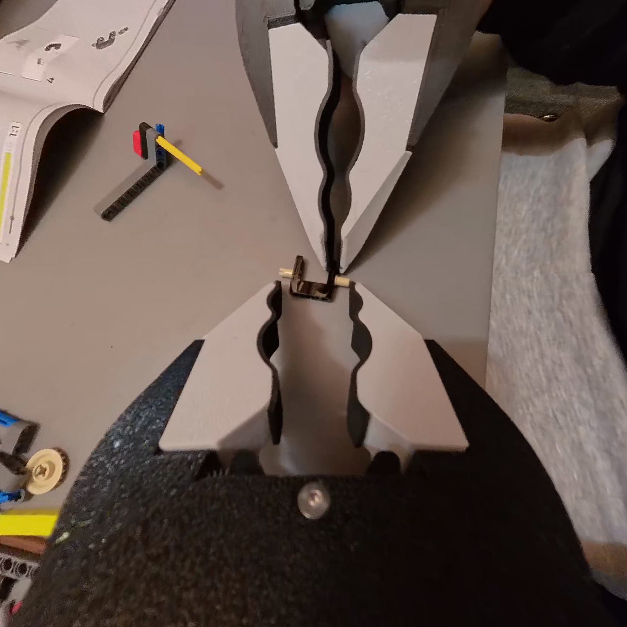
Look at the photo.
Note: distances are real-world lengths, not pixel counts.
Prompt: Distance between point 462,284 and point 328,434 please
A rough figure will do.
Response: ~11 centimetres.

Prompt: Depth estimate for point 328,434, please. A rough figure will do.
Response: ~14 centimetres.

Prompt: Point 543,124 and point 13,198: which is further from the camera?
Response: Point 543,124.

Prompt: Point 348,383 — depth? A rough figure will do.
Response: ~14 centimetres.

Prompt: I'm trying to figure out if point 129,604 or point 594,569 is closer to the camera. Which?
Response: Point 129,604.

Prompt: how far apart point 543,124 and point 594,569
A rough figure will do.
Response: ~34 centimetres.

Prompt: What's the z-distance of point 462,284 from the camera? A rough figure will do.
Response: ~15 centimetres.

Prompt: Tell me the distance between point 348,383 and point 13,198. A rough figure will do.
Response: ~24 centimetres.

